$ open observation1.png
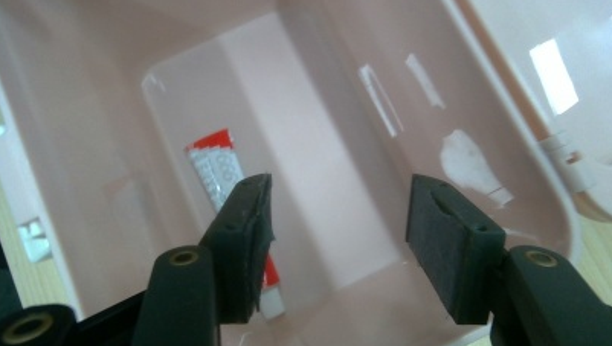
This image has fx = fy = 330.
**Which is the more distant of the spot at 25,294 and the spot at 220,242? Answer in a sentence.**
The spot at 25,294 is further.

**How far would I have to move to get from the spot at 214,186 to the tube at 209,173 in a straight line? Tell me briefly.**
1.0 cm

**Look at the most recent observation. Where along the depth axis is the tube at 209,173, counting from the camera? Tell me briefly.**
Around 23.0 cm.

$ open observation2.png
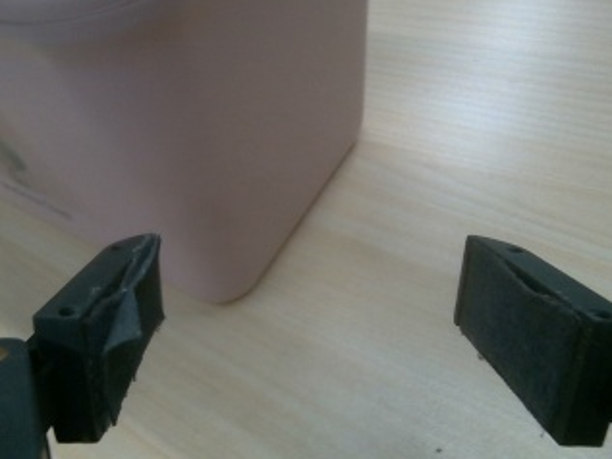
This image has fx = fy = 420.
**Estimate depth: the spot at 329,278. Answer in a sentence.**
I'd estimate 18.7 cm.

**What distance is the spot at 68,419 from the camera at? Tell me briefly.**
Estimated at 6.4 cm.

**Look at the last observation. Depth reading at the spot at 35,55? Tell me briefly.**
Depth: 10.5 cm.

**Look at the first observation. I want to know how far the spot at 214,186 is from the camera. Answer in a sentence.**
It's roughly 22.8 cm from the lens.

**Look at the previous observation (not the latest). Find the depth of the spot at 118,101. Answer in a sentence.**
The depth is 20.0 cm.

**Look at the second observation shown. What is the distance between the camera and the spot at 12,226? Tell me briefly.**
22.6 cm from the camera.

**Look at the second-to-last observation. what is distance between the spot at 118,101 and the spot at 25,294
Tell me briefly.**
About 15.5 cm.

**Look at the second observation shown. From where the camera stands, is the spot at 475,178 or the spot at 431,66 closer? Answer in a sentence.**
The closer one is the spot at 475,178.

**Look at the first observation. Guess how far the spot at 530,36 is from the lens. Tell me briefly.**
24.4 cm, roughly.

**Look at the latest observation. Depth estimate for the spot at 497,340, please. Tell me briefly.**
Estimated at 8.9 cm.

